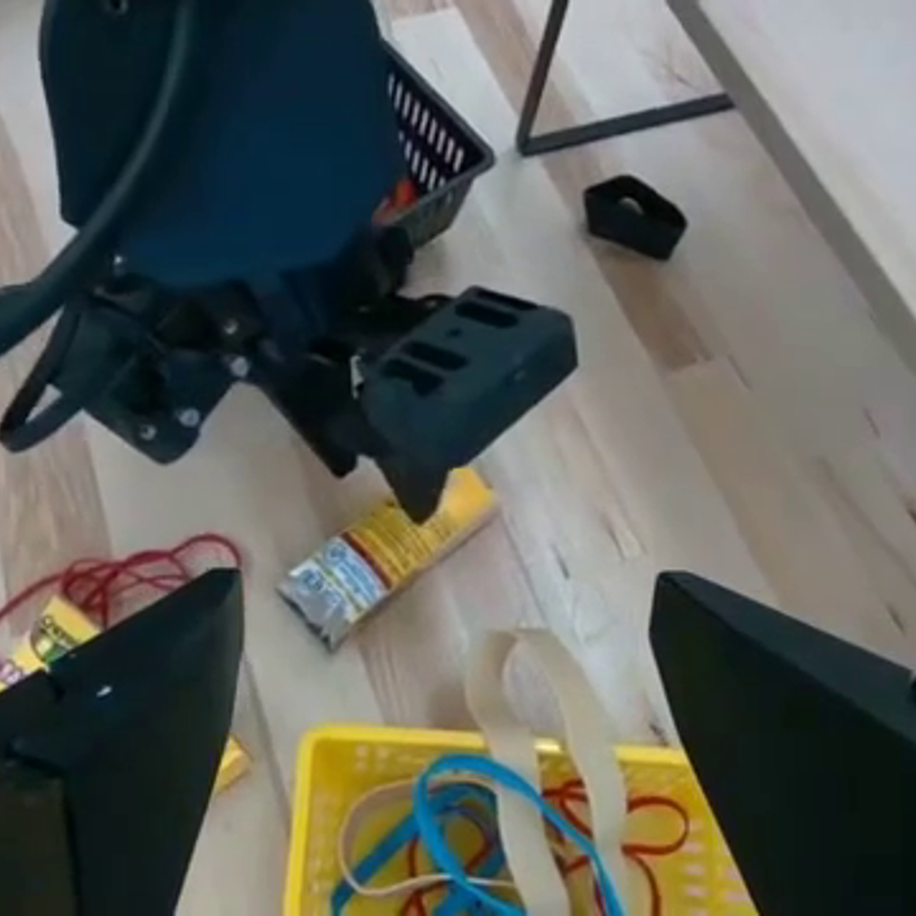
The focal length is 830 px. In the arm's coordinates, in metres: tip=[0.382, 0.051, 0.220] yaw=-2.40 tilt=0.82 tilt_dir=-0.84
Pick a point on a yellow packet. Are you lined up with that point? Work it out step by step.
Yellow packet: pixel (385, 548)
Spot straight below the gripper: (396, 762)
Error right in the picture ≈ -0.004 m
Error up in the picture ≈ 0.084 m
Picture right, in the arm's axes = (cos(yaw), sin(yaw)) = (cos(-2.40), sin(-2.40)) = (-0.737, -0.675)
Picture up, in the arm's axes = (-sin(yaw), cos(yaw)) = (0.675, -0.737)
Move = error right · picture right + error up · picture up = -0.004 · (-0.737, -0.675) + 0.084 · (0.675, -0.737) = (0.060, -0.059) m
New position = tip + move = (0.382, 0.051) + (0.060, -0.059) = (0.442, -0.008) m
Distance to move = √(0.060² + (-0.059)²) = 0.084 m
Lined up (within 0.02 m)? 0.084 ≥ 0.02, so no
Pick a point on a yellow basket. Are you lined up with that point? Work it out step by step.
Yellow basket: pixel (357, 759)
Spot straight below the gripper: (396, 762)
Error right in the picture ≈ -0.014 m
Error up in the picture ≈ 0.002 m
Picture right, in the arm's axes = (cos(yaw), sin(yaw)) = (cos(-2.40), sin(-2.40)) = (-0.737, -0.675)
Picture up, in the arm's axes = (-sin(yaw), cos(yaw)) = (0.675, -0.737)
Move = error right · picture right + error up · picture up = -0.014 · (-0.737, -0.675) + 0.002 · (0.675, -0.737) = (0.012, 0.008) m
New position = tip + move = (0.382, 0.051) + (0.012, 0.008) = (0.394, 0.059) m
Distance to move = √(0.012² + 0.008²) = 0.014 m
Lined up (within 0.02 m)? 0.014 < 0.02, so yes
